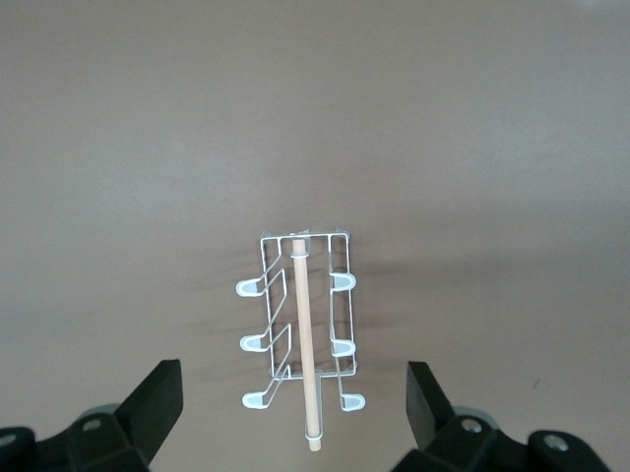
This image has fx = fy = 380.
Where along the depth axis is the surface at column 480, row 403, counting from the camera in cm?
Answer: 62
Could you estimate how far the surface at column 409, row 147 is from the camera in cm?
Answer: 57
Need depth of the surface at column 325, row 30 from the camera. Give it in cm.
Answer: 55
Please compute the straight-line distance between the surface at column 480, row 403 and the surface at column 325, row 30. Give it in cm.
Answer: 63
